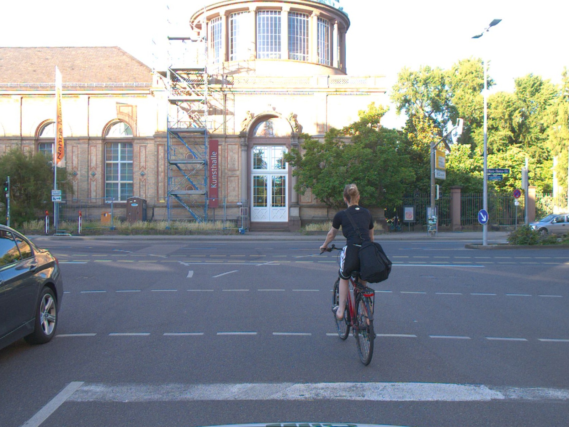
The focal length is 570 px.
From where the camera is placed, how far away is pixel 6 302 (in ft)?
18.6

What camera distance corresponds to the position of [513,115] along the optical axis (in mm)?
67512

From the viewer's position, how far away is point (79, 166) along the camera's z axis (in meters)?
41.6

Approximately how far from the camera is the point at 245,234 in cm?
3646

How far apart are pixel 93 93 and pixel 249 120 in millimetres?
11526

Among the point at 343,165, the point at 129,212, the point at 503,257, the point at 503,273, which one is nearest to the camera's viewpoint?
the point at 503,273

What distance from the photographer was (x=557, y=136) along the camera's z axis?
145ft

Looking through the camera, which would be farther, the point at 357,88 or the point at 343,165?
the point at 357,88

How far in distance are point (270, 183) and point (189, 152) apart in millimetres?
6096

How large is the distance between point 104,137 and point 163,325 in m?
36.4

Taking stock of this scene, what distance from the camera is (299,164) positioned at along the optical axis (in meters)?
37.6

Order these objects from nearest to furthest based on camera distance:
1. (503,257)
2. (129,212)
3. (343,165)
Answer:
(503,257) → (343,165) → (129,212)

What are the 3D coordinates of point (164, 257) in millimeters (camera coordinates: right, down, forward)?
(-4083, 1420, 19555)

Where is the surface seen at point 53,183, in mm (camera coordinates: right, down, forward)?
(-15341, -1926, 38083)

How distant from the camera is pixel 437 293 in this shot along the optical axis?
1138 cm

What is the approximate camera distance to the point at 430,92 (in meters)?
75.1

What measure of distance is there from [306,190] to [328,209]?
2016mm

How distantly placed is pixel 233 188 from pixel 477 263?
25332 mm

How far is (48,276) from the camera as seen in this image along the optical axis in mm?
6928

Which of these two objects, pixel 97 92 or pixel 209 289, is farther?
pixel 97 92

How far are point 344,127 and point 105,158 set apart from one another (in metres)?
17.5

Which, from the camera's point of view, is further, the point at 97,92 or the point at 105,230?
the point at 97,92

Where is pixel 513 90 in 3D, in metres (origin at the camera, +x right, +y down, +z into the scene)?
(29.63, -15.19, 74.33)
